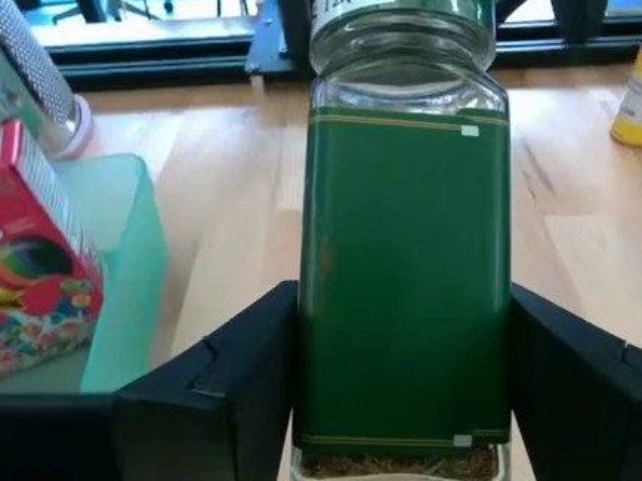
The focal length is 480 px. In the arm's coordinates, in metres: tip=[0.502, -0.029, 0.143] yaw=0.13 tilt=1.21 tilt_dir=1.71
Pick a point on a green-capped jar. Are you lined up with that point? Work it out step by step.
Green-capped jar: at (404, 228)
Where the gripper would land if it went straight down: (396, 302)
Gap right in the picture ≈ 0.000 m
Gap up in the picture ≈ -0.005 m, after correcting for the viewing angle (in raw pixels, the point is above the landing spot)
Picture right, in the arm's axes = (cos(yaw), sin(yaw)) = (cos(0.13), sin(0.13)) = (0.992, 0.130)
Picture up, in the arm's axes = (-sin(yaw), cos(yaw)) = (-0.130, 0.992)
Move = gap right * picture right + gap up * picture up = 0.000 * (0.992, 0.130) + (-0.005) * (-0.130, 0.992) = (0.001, -0.005) m
Target = tip + move = (0.502, -0.029) + (0.001, -0.005) = (0.503, -0.034) m
Length of the move = sqrt(0.001^2 + (-0.005)^2) = 0.005 m
Lined up (within 0.02 m)? 0.005 < 0.02, so yes
